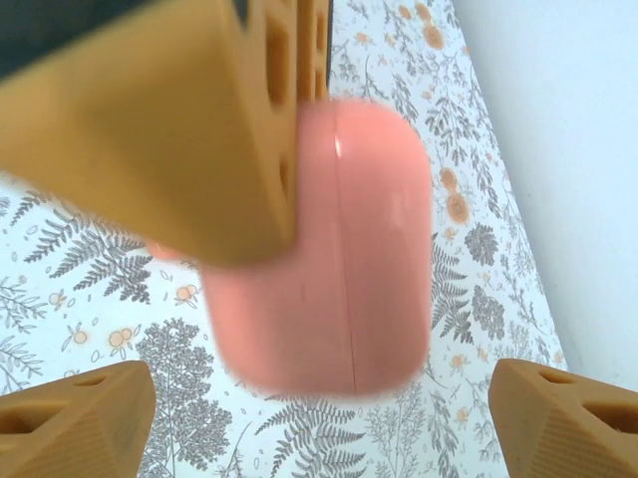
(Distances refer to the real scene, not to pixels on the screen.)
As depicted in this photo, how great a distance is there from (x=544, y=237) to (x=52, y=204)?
620 mm

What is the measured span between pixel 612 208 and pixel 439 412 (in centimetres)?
35.2

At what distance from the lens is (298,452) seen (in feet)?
1.135

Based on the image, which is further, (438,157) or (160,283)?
(438,157)

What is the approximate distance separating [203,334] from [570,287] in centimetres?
52.2

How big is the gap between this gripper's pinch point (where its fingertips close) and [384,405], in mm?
338

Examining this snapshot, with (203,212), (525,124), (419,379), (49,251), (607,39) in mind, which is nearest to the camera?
(203,212)

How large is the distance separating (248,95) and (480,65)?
27.96 inches

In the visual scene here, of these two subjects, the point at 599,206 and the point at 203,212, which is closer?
the point at 203,212

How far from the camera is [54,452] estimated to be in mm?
61

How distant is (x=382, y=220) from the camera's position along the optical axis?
63mm

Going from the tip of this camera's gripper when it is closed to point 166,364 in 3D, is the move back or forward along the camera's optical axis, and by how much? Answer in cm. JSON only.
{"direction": "forward", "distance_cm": 21.9}

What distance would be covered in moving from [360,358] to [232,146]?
1.84 inches

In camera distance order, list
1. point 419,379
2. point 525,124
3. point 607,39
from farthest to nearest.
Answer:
point 525,124 > point 607,39 > point 419,379

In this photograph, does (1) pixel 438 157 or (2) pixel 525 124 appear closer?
(1) pixel 438 157

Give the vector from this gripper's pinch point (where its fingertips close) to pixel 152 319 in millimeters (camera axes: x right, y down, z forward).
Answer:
(-136, 31, 221)

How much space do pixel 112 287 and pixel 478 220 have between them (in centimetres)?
44.1

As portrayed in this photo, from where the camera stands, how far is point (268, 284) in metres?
0.069

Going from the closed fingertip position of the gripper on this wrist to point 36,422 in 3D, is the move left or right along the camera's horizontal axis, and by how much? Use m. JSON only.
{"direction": "left", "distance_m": 0.053}

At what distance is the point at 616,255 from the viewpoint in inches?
20.22

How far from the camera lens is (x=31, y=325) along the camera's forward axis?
27.7cm

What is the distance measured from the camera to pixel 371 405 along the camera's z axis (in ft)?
1.279

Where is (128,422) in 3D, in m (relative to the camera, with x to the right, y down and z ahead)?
(-0.041, 0.039, 0.083)

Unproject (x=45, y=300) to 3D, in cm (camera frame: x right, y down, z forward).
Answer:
(-20.1, 4.5, 28.4)

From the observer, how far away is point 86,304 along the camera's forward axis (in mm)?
296

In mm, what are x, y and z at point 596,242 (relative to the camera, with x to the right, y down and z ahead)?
(378, 6, 531)

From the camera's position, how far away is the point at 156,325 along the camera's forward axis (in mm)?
315
